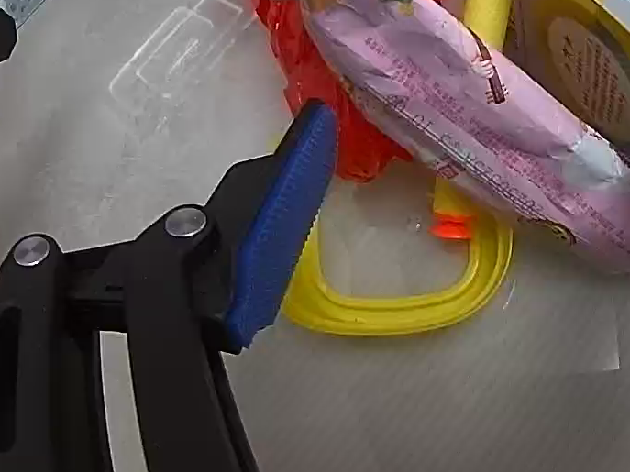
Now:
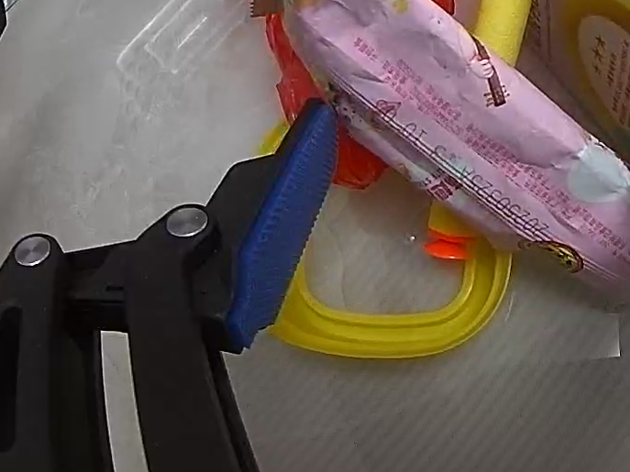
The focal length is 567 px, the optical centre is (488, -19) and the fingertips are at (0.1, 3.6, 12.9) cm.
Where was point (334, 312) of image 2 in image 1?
[343, 297]
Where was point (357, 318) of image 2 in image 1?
[365, 302]
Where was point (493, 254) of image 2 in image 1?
[496, 230]
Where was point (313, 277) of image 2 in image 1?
[324, 264]
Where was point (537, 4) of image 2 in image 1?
[513, 8]
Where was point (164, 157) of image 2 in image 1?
[175, 165]
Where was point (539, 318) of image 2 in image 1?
[537, 291]
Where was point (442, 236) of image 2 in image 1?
[448, 217]
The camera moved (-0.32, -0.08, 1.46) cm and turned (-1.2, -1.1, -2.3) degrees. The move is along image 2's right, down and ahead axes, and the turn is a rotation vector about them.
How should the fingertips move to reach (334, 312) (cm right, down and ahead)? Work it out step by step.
Same point in image 1: (343, 297)
Lens distortion: noticeable, but triangulation still works here
Corrected for the turn = (343, 297) rotated by (1.2, 1.1, 2.3) degrees = (344, 274)
Shift in y = 274 − 312 = -38 px
Pixels from centre = 274 − (-19) = 293 px
Depth = (focal length × move down − pixels from centre × move ahead) / shift = (567 × (-0.08) − 293 × 1.46) / (-38) = (-45.36 − 427.78) / (-38) = -473.14 / (-38) = 12.5 cm
Right of the camera ≈ -4.0 cm
Down from the camera ≈ 8.6 cm
Offset = (right, down, depth) − fingertips = (-4.0, 8.6, 12.5) − (0.1, 3.6, 12.9) = (-4.1, 5.0, -0.4) cm
If I closed now, would that point be between the fingertips? no
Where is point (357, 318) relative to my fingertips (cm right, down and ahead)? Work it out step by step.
Same point in image 1: (365, 302)
Lens distortion: too large to triangulate
Depth by eye ≈ 12.1 cm
Right of the camera ≈ -3.3 cm
Down from the camera ≈ 8.5 cm
Offset = (right, down, depth) − fingertips = (-3.3, 8.5, 12.1) − (0.1, 3.6, 12.9) = (-3.4, 4.9, -0.8) cm
If I closed now, would that point be between the fingertips? no
